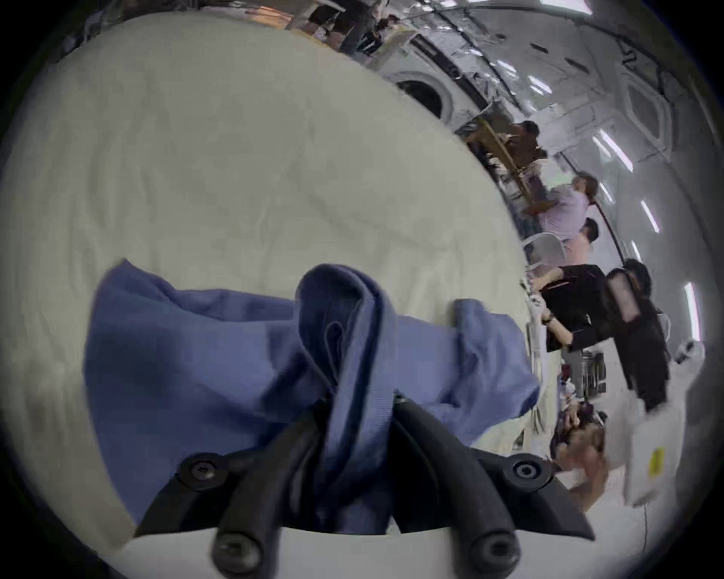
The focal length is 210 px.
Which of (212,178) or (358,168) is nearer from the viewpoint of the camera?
(212,178)

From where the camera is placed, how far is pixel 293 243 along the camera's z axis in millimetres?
140

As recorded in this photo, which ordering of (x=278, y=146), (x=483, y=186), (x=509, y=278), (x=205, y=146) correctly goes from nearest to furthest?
(x=205, y=146), (x=278, y=146), (x=509, y=278), (x=483, y=186)

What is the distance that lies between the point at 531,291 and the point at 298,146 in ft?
2.579

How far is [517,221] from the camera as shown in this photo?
1156mm

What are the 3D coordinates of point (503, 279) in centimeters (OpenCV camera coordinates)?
(31.0, -2.3, 40.8)

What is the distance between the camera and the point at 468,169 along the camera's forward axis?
1.965 ft

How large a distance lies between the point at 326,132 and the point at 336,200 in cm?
10.0

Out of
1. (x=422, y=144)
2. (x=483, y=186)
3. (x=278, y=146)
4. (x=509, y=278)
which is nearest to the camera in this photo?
(x=278, y=146)

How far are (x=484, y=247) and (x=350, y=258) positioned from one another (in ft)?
1.120

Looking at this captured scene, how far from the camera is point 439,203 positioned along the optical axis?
0.299 m

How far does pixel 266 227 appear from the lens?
131 mm

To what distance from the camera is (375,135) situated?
258 millimetres

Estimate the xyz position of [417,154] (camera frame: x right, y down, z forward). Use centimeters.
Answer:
(9.8, -24.2, 32.6)

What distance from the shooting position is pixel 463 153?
674 mm

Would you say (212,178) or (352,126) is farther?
(352,126)

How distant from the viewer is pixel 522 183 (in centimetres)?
117.5

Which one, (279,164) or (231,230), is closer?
(231,230)

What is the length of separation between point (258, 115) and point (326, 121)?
8.6 cm

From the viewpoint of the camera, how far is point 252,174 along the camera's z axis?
13.1 centimetres

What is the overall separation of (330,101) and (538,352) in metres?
0.821

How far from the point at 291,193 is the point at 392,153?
0.196m

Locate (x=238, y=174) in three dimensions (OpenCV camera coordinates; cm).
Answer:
(-8.9, -8.3, 12.4)
